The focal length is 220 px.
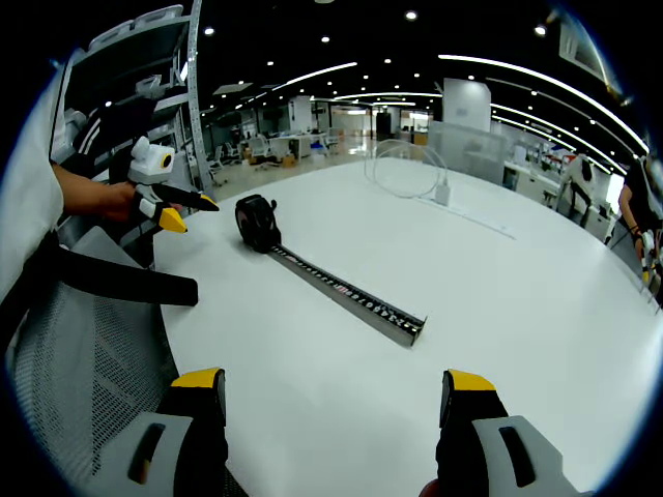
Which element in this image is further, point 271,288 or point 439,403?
point 271,288

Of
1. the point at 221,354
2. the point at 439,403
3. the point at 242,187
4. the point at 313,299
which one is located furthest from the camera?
the point at 242,187

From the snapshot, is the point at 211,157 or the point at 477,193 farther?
the point at 211,157

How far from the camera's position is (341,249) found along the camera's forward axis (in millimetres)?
336

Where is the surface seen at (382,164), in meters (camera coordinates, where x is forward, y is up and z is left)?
(0.863, 0.427, -0.204)

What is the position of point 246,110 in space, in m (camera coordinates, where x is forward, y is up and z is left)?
(4.562, 4.190, 2.449)

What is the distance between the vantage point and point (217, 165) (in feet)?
14.462

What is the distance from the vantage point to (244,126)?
4.687 metres

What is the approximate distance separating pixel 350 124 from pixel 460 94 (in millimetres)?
3140

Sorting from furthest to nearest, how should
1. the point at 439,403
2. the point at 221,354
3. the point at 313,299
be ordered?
the point at 313,299 → the point at 221,354 → the point at 439,403

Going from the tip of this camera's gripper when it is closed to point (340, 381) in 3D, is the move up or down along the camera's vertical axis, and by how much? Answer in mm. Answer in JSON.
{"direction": "down", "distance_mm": 40}

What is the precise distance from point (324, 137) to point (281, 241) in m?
5.201

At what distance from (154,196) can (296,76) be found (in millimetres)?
6024

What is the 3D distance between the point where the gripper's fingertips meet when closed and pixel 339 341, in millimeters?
81

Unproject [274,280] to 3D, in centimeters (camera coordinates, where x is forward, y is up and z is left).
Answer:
(28.4, -2.3, 8.2)

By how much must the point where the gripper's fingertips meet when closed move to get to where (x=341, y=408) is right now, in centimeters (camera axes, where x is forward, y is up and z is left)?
(2.4, -5.6, -0.1)

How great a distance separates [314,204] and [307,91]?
20.243ft

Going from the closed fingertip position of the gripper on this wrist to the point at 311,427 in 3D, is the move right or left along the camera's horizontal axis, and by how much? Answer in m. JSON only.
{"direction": "left", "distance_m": 0.023}

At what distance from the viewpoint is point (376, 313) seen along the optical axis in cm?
21.7

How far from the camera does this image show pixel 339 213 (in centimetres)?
44.0

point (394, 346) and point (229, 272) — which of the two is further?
point (229, 272)

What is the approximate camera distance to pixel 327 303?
246mm

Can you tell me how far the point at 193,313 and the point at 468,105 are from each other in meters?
6.269

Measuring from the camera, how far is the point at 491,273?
0.270 metres

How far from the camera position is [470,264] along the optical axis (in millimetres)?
291

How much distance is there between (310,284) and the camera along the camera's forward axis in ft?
0.899

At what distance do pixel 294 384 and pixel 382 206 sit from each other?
1.325ft
